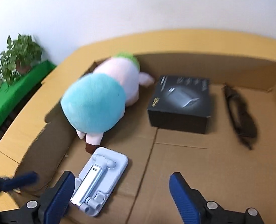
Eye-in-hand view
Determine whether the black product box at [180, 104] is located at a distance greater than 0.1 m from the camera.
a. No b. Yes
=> b
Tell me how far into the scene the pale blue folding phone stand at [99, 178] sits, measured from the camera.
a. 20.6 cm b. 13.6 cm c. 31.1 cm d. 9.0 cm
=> a
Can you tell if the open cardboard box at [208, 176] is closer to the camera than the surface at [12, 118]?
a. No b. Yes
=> b
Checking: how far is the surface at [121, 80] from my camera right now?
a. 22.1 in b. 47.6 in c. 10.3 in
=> c
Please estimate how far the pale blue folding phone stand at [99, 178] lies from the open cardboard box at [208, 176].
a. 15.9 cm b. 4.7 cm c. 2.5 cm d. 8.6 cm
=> a
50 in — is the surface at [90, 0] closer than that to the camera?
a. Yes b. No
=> a
